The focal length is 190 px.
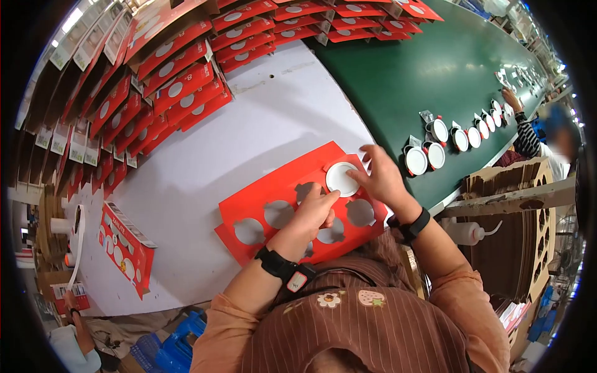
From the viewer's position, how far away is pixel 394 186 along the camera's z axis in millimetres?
327

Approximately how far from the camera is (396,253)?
1.528ft

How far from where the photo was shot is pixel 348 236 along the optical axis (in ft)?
1.332

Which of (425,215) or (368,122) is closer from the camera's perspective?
(425,215)

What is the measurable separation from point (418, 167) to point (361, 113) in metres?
0.222

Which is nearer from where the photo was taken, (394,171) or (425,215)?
(425,215)

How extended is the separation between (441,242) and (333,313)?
232mm

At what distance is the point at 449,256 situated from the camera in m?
0.255

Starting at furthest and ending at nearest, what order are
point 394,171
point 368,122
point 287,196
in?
point 368,122 > point 287,196 > point 394,171

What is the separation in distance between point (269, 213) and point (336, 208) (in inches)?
6.56

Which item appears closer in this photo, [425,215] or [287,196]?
[425,215]

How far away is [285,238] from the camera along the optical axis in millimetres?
309

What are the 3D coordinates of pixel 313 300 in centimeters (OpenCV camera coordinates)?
(1.9, 14.4, 22.4)

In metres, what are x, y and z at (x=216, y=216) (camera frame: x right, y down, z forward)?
(-0.221, 0.065, 0.476)

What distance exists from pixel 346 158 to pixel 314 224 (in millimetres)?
177

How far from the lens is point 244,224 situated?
1.485 feet

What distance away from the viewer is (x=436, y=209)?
0.436 meters

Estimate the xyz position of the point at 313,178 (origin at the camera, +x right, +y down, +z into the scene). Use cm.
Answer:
(2.9, -3.0, 40.1)

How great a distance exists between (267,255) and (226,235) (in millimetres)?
153

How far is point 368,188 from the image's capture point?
36.0cm

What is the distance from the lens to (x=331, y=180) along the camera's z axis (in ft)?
1.299

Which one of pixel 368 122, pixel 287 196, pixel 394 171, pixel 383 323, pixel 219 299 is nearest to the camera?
pixel 383 323

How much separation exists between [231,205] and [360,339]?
0.351m
